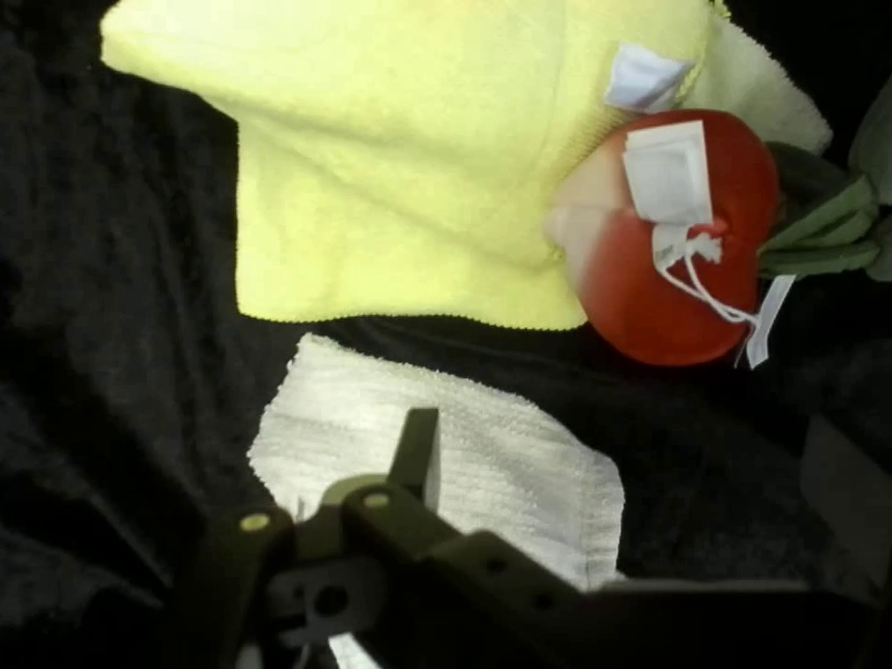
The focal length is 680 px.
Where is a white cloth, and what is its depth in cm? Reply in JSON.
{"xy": [528, 484], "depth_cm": 26.6}
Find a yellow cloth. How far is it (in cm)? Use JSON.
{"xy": [421, 112], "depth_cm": 19.6}
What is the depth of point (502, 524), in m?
0.259
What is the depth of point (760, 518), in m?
0.292
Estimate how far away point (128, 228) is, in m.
0.289
